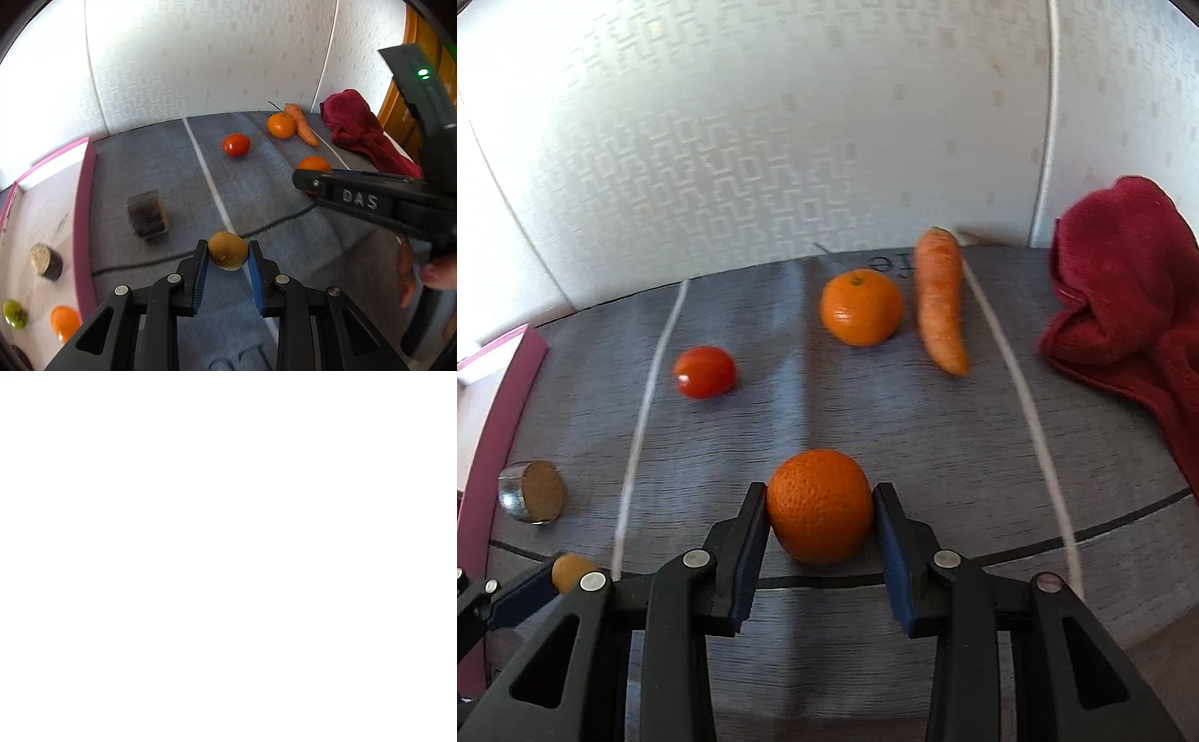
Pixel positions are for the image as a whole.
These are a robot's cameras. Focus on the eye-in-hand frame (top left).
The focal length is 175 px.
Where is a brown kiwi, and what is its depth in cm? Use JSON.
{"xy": [227, 254], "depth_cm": 10.5}
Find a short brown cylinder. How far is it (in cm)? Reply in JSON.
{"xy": [147, 213], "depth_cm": 11.3}
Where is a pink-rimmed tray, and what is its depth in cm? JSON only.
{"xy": [85, 200], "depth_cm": 13.2}
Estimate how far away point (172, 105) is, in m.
0.23
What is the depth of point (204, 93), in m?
0.23
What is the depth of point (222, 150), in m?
0.20
